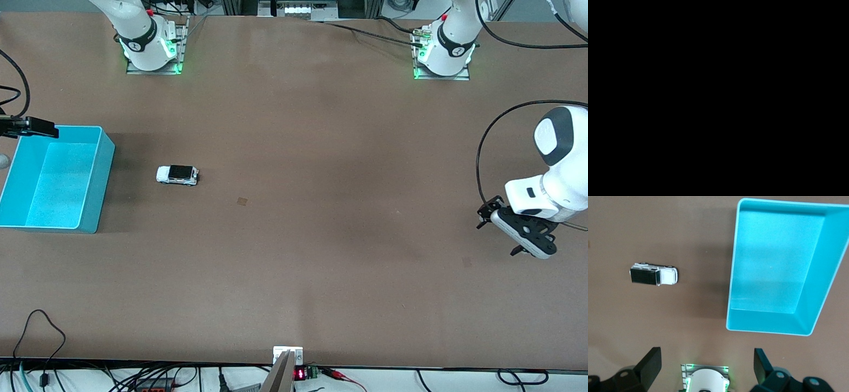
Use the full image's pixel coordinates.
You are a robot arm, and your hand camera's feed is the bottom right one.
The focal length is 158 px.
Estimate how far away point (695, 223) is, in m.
0.418
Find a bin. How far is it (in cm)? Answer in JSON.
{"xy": [767, 327], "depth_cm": 45.5}
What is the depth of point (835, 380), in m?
0.654
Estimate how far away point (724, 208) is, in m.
0.400
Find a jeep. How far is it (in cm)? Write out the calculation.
Location: (654, 275)
Endpoints: (629, 271), (677, 277)
Size in pixels = sqrt((677 - 629)^2 + (277 - 271)^2) = 48 px
Physical size: about 13.0 cm
Depth = focal length * physical size / size in pixels = 158 * 13.0 / 48 = 42.8 cm
